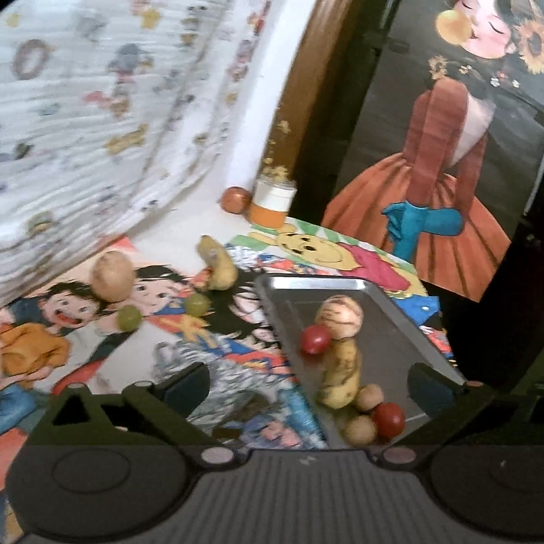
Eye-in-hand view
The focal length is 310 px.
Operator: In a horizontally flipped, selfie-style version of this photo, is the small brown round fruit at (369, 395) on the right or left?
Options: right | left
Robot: left
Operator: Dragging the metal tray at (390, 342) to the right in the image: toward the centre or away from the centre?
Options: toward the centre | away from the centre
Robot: away from the centre
